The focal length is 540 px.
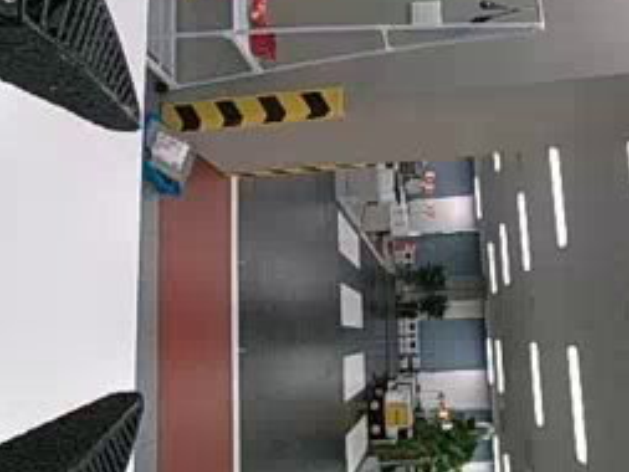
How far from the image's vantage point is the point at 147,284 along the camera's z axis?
2220mm

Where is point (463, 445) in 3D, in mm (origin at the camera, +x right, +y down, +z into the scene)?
(2407, 3391, 8402)

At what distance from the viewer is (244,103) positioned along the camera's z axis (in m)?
2.32

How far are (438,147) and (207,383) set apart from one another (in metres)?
1.66

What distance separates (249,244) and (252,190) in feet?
1.30

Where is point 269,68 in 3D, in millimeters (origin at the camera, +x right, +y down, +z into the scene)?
(-177, -680, 2238)

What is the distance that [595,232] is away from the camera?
4893mm

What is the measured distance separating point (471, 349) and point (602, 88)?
1032.4cm

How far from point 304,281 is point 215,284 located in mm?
2052

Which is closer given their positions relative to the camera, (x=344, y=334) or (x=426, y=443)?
(x=344, y=334)

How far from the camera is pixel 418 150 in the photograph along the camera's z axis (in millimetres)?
2737

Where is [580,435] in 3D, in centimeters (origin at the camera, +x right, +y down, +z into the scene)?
(288.7, 217.3, 555.3)

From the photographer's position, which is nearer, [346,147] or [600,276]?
[346,147]

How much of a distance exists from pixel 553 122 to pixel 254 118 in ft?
4.44

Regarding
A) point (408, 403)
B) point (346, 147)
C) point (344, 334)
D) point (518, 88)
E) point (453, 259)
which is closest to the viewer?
point (518, 88)

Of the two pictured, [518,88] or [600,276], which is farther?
[600,276]

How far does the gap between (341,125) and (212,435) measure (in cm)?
166.5

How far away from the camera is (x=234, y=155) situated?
279.7 cm

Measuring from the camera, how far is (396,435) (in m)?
8.29

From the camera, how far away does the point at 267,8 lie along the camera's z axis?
7.809ft

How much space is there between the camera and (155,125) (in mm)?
2192

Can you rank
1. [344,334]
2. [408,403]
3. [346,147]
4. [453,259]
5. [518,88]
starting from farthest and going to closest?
[453,259] → [408,403] → [344,334] → [346,147] → [518,88]

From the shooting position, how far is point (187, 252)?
262.2cm
